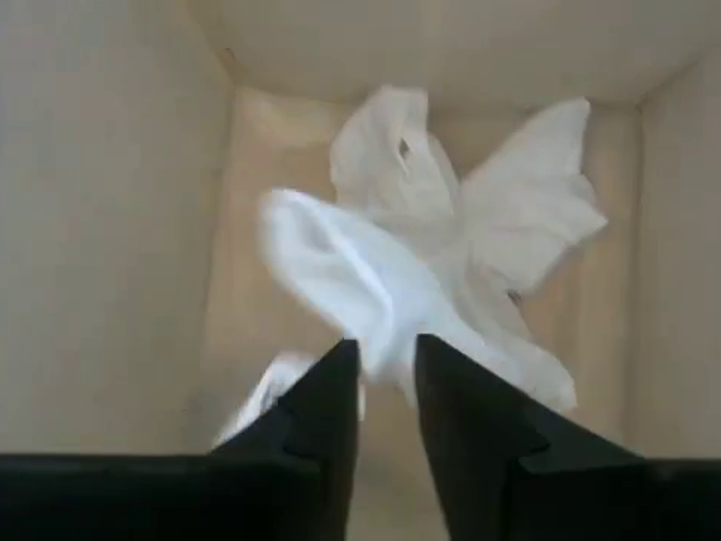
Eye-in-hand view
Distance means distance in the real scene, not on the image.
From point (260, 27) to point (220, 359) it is 0.208 m.
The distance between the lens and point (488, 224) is 0.304 m.
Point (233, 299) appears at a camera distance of 0.333 m.
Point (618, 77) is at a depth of 0.268 m.
